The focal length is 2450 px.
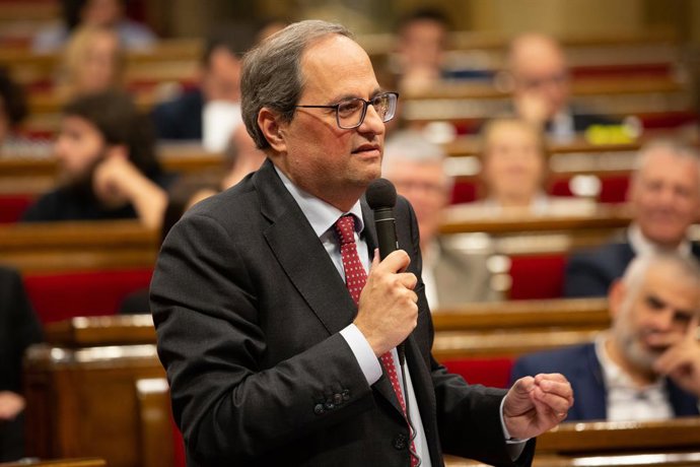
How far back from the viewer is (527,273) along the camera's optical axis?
7406mm

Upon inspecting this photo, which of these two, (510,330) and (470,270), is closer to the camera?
(510,330)

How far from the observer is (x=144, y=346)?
5.29 m

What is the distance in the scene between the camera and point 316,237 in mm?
2922

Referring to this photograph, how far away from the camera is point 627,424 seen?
14.1 ft

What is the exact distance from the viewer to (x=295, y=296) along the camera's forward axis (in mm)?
2844

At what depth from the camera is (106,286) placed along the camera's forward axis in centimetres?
687

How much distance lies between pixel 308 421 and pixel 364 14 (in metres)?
14.4

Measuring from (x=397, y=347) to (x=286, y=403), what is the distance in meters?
0.34

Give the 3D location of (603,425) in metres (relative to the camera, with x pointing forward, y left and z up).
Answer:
(4.30, -0.44, -0.34)

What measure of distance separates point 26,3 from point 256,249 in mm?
13927

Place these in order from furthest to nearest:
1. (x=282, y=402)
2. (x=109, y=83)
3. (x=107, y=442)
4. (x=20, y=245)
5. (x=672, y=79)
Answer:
1. (x=672, y=79)
2. (x=109, y=83)
3. (x=20, y=245)
4. (x=107, y=442)
5. (x=282, y=402)

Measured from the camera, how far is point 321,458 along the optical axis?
2.79m

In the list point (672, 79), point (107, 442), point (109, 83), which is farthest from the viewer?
point (672, 79)

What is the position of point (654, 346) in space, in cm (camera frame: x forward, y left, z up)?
(530, -66, -24)

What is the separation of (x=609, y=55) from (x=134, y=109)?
19.3 feet

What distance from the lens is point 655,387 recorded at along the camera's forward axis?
5.38 meters

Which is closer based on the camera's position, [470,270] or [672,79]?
[470,270]

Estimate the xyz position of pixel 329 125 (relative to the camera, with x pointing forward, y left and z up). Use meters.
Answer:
(2.87, 0.02, 0.13)

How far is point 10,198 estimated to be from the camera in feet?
29.1

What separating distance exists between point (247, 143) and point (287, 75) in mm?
3652

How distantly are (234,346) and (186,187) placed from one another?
10.1ft

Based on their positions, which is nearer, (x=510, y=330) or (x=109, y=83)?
(x=510, y=330)
